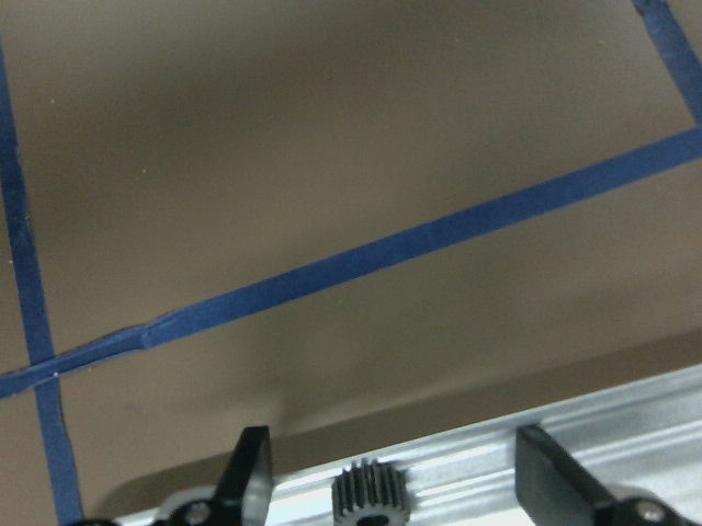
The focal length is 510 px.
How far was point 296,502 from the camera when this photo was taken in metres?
0.156

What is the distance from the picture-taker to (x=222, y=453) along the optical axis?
0.549 feet

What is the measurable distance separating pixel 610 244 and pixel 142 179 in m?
0.166

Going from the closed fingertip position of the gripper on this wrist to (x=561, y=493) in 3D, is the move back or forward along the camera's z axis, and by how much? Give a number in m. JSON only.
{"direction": "back", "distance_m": 0.043}

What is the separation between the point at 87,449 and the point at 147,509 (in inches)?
1.18

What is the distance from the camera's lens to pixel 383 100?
183 mm

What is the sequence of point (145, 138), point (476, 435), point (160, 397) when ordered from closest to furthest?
point (476, 435), point (160, 397), point (145, 138)

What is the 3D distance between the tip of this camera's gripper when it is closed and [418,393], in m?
0.019

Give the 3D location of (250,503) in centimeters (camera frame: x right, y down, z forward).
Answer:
(-2.5, 5.8, 12.2)

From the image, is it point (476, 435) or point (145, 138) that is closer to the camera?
point (476, 435)

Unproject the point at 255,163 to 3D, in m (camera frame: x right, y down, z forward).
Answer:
(-0.036, -0.036, 0.187)

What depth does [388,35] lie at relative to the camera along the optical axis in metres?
0.188

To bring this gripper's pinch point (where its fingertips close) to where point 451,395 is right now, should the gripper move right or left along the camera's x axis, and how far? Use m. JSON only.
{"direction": "right", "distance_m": 0.019}

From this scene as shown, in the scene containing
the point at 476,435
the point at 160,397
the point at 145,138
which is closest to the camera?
the point at 476,435

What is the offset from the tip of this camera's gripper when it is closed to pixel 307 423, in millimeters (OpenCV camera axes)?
(-26, -6, 5)

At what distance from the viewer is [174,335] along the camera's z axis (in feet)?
0.585

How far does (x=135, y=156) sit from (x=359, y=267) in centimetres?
9.8

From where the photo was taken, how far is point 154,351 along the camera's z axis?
17.9 cm

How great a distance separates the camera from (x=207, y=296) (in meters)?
0.179

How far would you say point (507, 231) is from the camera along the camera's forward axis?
0.167 metres

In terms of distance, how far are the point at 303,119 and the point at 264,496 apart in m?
0.126

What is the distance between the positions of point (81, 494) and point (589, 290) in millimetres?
181

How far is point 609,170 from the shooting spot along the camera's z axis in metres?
0.165

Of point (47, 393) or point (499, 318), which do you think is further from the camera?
point (47, 393)

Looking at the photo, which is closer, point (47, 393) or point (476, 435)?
point (476, 435)

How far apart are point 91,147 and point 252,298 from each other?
3.62 inches

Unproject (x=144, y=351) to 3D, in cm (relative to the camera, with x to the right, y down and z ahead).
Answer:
(-7.3, 3.1, 17.9)
